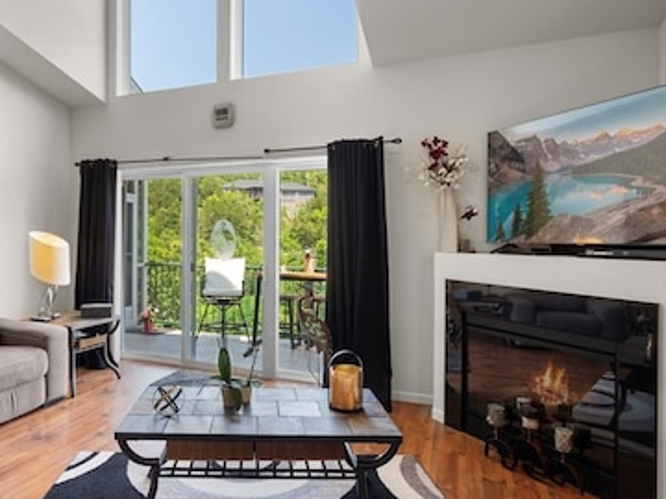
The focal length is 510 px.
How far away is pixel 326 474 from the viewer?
236 centimetres

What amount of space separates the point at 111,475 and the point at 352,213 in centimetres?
240

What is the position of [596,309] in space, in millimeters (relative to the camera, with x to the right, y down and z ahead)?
(1206, 282, 2683)

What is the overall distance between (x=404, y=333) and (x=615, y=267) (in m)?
1.68

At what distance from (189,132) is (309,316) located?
2.07 m

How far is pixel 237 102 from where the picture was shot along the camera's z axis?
4276 millimetres

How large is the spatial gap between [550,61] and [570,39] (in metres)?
0.16

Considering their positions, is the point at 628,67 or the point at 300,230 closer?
the point at 628,67

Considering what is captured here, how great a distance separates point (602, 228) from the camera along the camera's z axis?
2.88 meters

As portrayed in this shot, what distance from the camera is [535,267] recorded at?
2.97 meters

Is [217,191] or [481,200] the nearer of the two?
[481,200]

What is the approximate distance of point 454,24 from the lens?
11.4ft

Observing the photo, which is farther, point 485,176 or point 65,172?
point 65,172

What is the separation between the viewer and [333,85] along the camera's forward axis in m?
4.07

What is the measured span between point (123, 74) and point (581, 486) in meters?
4.72

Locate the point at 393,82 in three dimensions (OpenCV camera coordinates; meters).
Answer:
(0.41, -1.26, 3.94)

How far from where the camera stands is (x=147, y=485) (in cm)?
238

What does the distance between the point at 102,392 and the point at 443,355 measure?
8.43ft

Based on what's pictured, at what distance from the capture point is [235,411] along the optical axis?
223cm

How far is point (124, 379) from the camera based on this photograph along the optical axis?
413cm

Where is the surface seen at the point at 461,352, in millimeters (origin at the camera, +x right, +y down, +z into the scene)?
(762, 639, 3383)
